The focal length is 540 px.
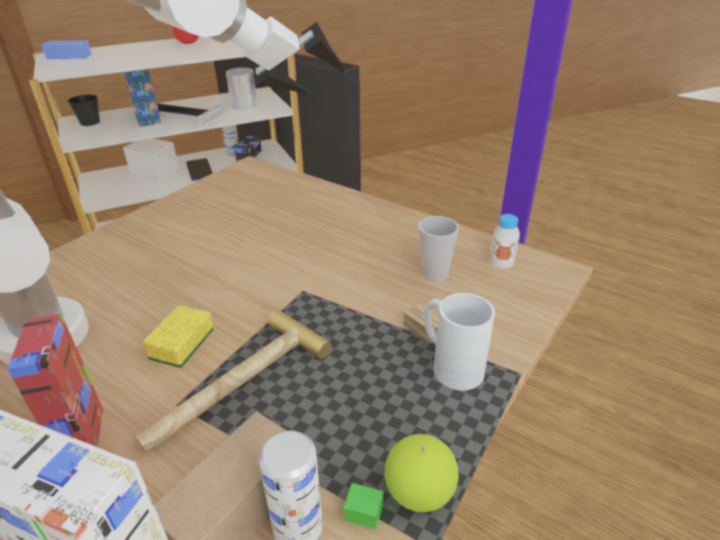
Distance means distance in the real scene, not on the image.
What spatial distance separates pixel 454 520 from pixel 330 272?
0.878m

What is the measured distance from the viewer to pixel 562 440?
1.652 meters

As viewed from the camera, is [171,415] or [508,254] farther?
[508,254]

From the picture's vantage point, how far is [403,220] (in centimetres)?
110.7

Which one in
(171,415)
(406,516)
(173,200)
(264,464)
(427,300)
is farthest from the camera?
(173,200)

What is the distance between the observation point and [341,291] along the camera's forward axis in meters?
0.920

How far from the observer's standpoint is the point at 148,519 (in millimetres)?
428

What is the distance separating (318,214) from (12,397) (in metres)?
0.622

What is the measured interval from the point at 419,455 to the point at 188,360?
38.9cm

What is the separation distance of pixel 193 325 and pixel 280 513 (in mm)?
359

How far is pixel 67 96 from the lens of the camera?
2.491m

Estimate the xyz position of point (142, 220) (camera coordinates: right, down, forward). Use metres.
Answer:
(-0.450, -0.103, 1.123)

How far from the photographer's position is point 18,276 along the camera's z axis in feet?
2.348

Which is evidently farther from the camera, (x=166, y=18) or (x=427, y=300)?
(x=427, y=300)

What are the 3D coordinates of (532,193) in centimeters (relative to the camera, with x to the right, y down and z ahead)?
(63.0, -27.8, 198.5)

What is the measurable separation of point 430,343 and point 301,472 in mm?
365

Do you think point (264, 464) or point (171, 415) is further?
point (171, 415)

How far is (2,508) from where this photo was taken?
381 mm

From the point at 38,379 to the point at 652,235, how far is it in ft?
8.770

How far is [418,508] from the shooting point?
1.860 feet

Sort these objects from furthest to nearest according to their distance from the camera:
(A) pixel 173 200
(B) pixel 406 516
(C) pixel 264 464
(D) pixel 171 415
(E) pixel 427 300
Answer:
(A) pixel 173 200 > (E) pixel 427 300 > (D) pixel 171 415 > (B) pixel 406 516 > (C) pixel 264 464

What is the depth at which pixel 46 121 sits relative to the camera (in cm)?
145.0

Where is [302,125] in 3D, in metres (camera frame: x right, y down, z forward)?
(-0.208, -0.526, 1.975)
